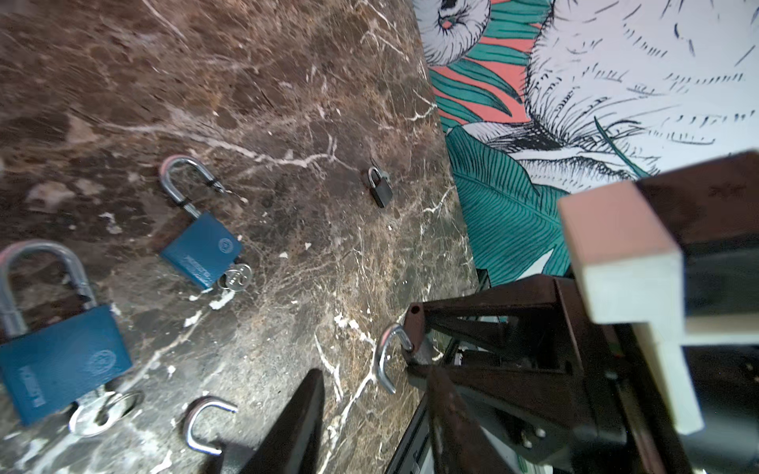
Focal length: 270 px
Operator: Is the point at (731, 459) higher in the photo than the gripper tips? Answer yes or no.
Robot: No.
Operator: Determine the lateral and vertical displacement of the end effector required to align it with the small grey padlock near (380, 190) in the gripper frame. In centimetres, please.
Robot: 1.6 cm to the right, 2.9 cm down.
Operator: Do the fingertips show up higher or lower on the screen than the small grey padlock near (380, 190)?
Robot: Lower.
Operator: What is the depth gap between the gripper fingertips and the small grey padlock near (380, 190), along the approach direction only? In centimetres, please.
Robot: 27.8 cm.
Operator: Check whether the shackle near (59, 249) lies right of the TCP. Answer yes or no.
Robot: No.
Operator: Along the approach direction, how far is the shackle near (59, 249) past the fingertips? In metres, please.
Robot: 0.051 m.
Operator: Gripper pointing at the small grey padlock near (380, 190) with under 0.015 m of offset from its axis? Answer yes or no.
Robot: No.
